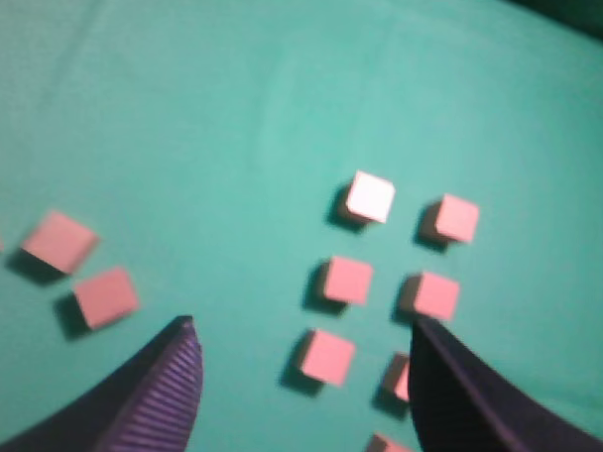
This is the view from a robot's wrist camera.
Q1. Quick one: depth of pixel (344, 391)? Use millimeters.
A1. About 355 mm.

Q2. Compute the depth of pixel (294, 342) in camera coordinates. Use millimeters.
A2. I'd estimate 351 mm.

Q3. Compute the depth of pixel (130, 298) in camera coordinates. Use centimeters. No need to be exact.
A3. Depth: 31 cm.

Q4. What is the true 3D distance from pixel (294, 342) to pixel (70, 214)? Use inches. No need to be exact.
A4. Close to 7 in.

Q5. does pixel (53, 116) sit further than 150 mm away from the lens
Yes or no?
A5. yes

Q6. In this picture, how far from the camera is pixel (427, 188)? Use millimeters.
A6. 387 mm.

